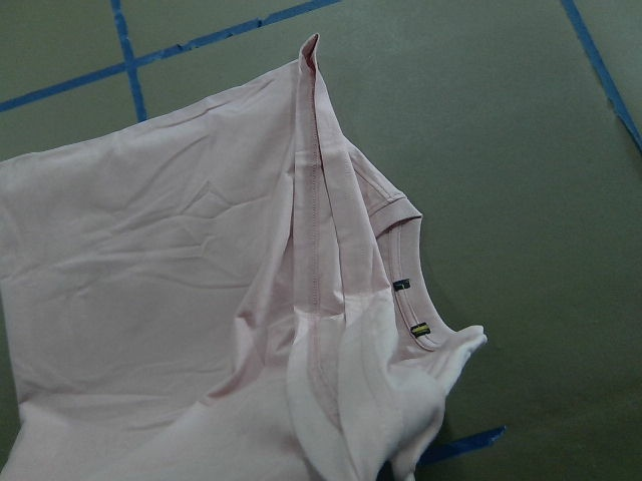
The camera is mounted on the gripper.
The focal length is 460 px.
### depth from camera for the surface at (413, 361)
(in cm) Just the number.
34.1

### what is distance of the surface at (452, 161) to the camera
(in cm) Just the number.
38.7

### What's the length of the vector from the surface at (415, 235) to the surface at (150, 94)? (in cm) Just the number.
27.0

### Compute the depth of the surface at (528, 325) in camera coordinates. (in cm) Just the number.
35.3

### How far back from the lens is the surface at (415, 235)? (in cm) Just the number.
37.5

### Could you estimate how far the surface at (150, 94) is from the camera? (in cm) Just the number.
42.3

